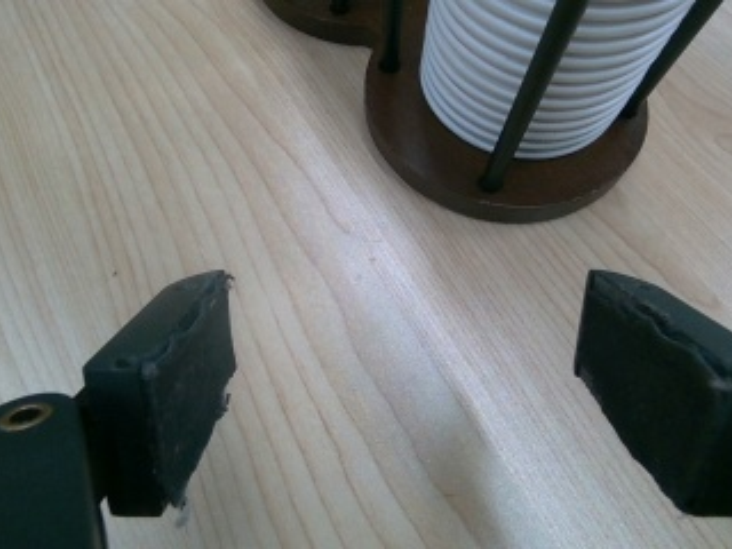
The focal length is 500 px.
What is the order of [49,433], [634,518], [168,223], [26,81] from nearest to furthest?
[49,433], [634,518], [168,223], [26,81]

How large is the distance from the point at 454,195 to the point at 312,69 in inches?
3.41

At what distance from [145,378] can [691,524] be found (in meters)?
0.152

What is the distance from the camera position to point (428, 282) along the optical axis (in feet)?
0.555

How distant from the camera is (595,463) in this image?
146 millimetres

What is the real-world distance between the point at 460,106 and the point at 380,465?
0.389ft

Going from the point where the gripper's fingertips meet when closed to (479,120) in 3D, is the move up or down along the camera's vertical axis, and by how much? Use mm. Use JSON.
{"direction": "up", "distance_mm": 59}

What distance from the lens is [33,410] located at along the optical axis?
0.065 meters

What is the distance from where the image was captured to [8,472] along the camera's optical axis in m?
0.054

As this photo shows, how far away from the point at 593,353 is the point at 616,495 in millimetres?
74

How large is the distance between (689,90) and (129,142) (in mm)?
228

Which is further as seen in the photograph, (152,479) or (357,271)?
(357,271)

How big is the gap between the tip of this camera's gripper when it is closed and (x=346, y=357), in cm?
5.2

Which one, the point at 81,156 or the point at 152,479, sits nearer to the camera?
the point at 152,479

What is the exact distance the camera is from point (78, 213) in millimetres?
179

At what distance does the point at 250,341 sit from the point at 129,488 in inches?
3.63

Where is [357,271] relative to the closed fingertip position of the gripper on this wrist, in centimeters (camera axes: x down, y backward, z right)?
(-0.8, -5.8, -1.1)

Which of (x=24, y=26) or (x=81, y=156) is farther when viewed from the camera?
(x=24, y=26)

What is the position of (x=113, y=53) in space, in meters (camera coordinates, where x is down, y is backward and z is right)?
(-0.095, -0.211, -0.108)

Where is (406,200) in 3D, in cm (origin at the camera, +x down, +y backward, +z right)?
(-2.7, -18.2, 1.5)

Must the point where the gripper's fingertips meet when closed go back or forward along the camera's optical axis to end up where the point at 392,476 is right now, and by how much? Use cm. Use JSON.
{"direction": "forward", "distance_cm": 3.2}

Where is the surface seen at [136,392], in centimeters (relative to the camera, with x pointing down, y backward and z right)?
(1.5, -6.4, -3.0)

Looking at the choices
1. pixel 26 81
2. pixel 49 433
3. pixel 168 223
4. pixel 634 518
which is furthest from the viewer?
pixel 26 81

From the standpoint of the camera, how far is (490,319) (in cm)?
16.4

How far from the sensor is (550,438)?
14.9 centimetres

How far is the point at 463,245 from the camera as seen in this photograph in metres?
0.175

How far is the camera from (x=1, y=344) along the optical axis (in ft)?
0.524
